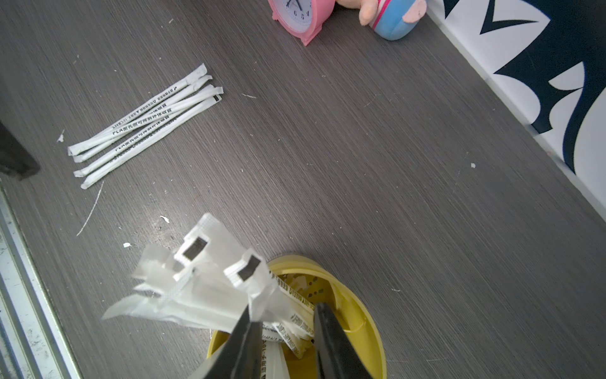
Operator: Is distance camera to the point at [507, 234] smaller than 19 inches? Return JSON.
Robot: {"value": true}
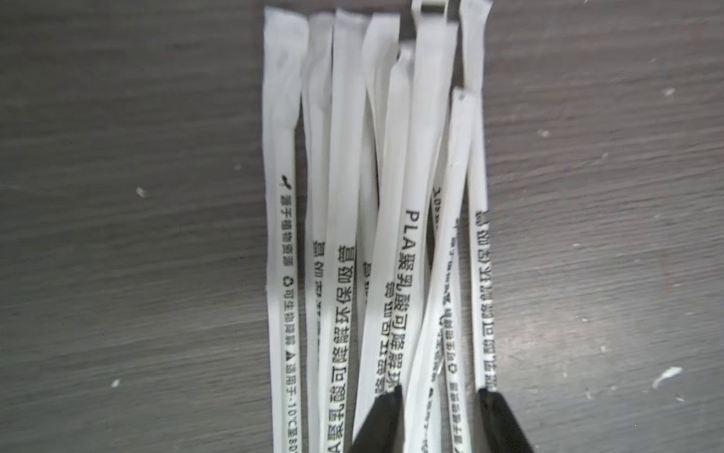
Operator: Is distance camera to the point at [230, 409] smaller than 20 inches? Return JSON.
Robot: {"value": true}
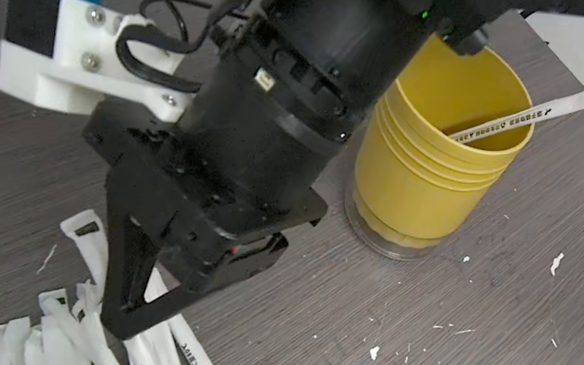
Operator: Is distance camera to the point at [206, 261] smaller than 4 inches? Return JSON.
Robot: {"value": false}
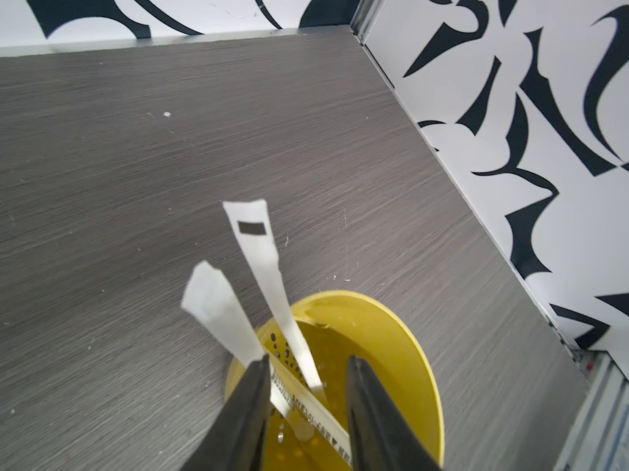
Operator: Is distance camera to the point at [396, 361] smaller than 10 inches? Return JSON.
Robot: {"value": true}
